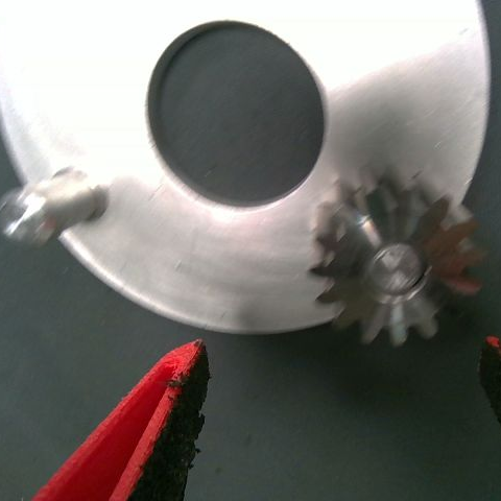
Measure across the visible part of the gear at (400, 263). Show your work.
True size ≈ 3.7 cm
Opposite edges: (322, 252), (467, 274)
Apparent size = √((467 - 322)² + (274 - 252)²) = 147 px
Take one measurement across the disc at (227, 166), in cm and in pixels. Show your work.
True size ≈ 13.4 cm
Opposite edges: (15, 166), (475, 166)
Apparent size = 475 - 15 = 460 px
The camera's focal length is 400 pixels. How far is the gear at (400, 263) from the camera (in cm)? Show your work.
Depth = focal length · true size / apparent size = 400 · 3.7 / 147 = 10.1 cm
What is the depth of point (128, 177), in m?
0.119
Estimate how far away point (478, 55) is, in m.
0.101
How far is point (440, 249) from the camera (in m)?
0.094
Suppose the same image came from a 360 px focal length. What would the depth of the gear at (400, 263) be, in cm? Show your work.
Depth = focal length · true size / apparent size = 360 · 3.7 / 147 = 9.1 cm
